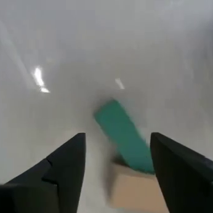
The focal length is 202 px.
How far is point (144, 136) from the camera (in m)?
0.186
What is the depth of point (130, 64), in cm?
17.7
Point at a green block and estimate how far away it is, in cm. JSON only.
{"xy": [123, 143], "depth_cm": 16.6}
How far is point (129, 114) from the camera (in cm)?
18.2
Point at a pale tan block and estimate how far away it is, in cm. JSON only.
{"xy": [137, 188], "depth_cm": 16.4}
